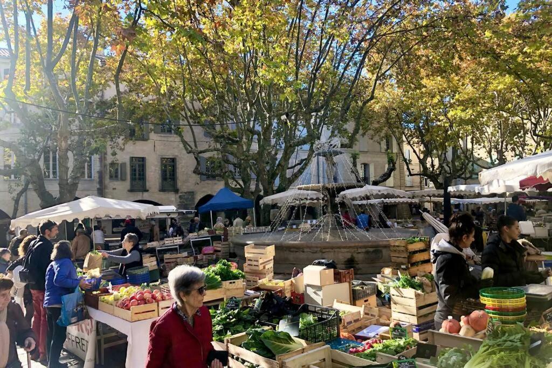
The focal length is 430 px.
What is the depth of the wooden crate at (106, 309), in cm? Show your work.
Edge pixels: (98, 305), (113, 310)
Physical size ≈ 20.5 cm
Size in pixels = sqrt((113 - 98)^2 + (310 - 305)^2) = 16 px
Distance from the camera = focal length * physical size / size in pixels = 430 * 20.5 / 16 = 550.9 cm
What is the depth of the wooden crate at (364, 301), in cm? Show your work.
Edge pixels: (353, 302), (376, 301)
Physical size ≈ 36.5 cm
Size in pixels = sqrt((376 - 353)^2 + (302 - 301)^2) = 23 px
Distance from the camera = focal length * physical size / size in pixels = 430 * 36.5 / 23 = 682.4 cm
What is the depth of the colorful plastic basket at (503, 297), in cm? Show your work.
Edge pixels: (479, 297), (526, 297)
Physical size ≈ 36.0 cm
Size in pixels = 526 - 479 = 47 px
Distance from the camera = focal length * physical size / size in pixels = 430 * 36.0 / 47 = 329.4 cm
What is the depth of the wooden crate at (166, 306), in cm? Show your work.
Edge pixels: (158, 314), (174, 301)
Physical size ≈ 24.4 cm
Size in pixels = sqrt((174 - 158)^2 + (314 - 301)^2) = 21 px
Distance from the camera = focal length * physical size / size in pixels = 430 * 24.4 / 21 = 499.6 cm
